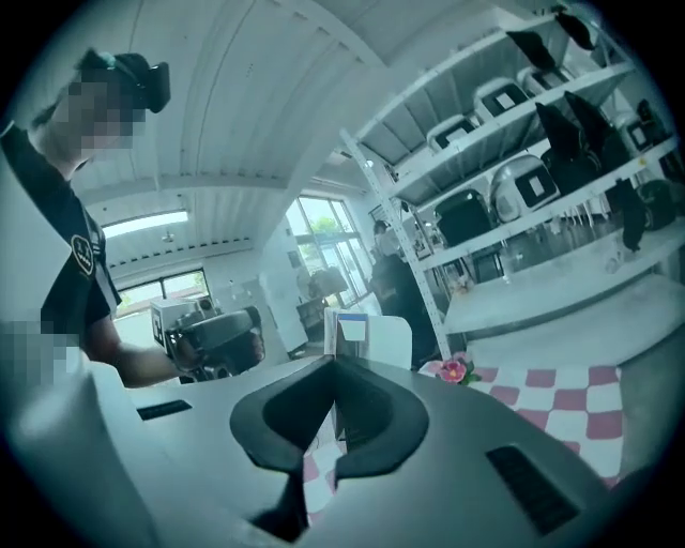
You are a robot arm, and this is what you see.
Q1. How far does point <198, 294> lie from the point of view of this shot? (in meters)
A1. 2.66

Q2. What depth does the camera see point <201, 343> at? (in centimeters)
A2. 15

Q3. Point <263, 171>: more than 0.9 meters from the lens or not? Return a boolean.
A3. true

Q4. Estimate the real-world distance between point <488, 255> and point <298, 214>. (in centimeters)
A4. 492

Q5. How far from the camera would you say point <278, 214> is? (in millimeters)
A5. 2620

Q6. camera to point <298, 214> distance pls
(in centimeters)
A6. 492

